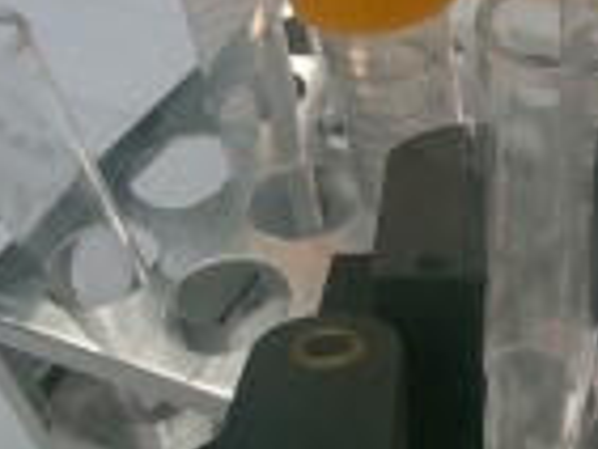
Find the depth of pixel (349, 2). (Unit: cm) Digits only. 10.3
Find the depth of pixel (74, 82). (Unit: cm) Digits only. 33.0
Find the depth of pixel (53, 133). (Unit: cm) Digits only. 13.4
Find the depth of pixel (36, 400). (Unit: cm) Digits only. 16.4
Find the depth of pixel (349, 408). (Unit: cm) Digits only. 6.5
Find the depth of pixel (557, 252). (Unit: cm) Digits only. 8.4
